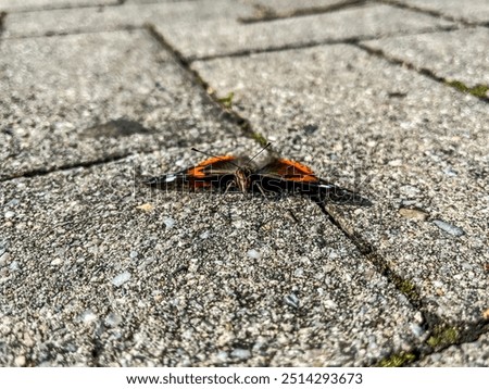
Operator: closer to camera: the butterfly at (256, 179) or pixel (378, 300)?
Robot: pixel (378, 300)
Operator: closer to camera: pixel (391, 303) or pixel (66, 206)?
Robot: pixel (391, 303)
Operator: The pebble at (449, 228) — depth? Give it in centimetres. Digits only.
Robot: 20.0
